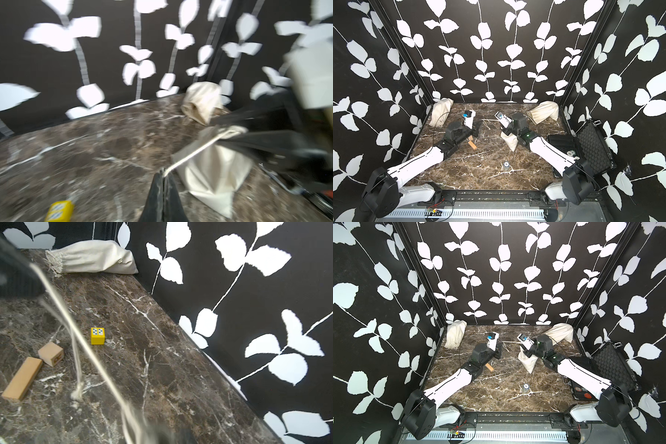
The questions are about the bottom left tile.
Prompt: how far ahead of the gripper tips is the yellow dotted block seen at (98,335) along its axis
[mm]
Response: 274 millimeters.

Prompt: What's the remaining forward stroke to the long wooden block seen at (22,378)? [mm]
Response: 156 millimeters.

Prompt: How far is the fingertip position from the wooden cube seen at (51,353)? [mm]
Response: 298 millimeters.

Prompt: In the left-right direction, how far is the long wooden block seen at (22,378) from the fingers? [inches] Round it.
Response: Left 10 inches.

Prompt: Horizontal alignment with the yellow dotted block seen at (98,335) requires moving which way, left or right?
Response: Left.

